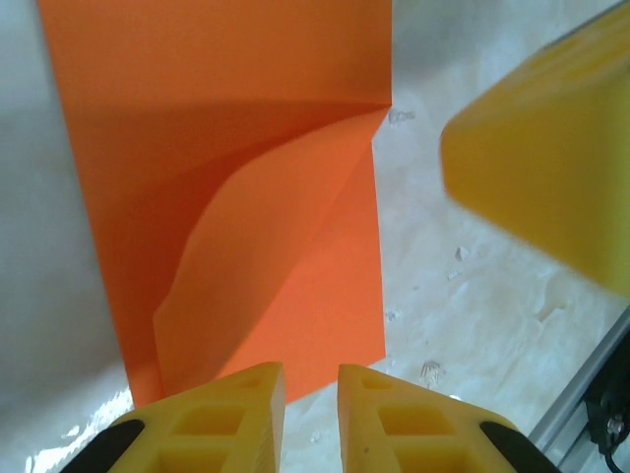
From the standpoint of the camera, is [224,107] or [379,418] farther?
[224,107]

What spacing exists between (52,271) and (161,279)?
2.6cm

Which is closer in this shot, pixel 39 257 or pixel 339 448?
pixel 39 257

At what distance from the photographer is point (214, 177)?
0.11m

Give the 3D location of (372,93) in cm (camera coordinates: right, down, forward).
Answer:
(2.3, -5.3, 13.9)

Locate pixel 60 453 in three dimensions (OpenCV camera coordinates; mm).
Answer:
(-67, 57, 103)

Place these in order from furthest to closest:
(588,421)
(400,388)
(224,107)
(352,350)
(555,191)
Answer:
(588,421) > (352,350) > (224,107) > (400,388) > (555,191)

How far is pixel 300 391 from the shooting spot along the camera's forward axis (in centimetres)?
14.1

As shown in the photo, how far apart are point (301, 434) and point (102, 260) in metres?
0.10

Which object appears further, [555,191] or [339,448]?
[339,448]

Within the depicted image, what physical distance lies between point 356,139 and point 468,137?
2.82 inches

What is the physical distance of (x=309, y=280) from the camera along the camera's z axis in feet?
0.45

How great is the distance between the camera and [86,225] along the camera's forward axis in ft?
0.32

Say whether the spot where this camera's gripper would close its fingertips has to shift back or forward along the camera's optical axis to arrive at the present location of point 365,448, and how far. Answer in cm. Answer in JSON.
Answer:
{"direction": "back", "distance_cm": 3.7}

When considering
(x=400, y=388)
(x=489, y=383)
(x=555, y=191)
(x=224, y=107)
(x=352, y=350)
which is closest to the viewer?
(x=555, y=191)

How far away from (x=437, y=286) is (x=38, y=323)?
0.483 ft

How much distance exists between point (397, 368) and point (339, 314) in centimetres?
4.4

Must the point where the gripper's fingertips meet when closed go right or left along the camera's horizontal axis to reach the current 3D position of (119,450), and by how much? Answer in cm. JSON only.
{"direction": "left", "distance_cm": 2.8}

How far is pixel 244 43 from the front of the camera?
0.368 feet

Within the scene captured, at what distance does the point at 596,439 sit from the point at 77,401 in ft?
1.17

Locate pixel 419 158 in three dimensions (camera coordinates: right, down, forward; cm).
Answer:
(4.5, -3.3, 15.6)

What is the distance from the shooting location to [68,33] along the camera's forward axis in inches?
3.53

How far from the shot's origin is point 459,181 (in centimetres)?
7.5

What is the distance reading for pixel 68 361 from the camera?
101 mm

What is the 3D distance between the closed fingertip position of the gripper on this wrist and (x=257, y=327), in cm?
3.9

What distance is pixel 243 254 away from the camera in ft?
0.40

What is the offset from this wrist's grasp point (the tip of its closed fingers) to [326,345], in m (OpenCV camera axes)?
(0.006, 0.005, 0.051)
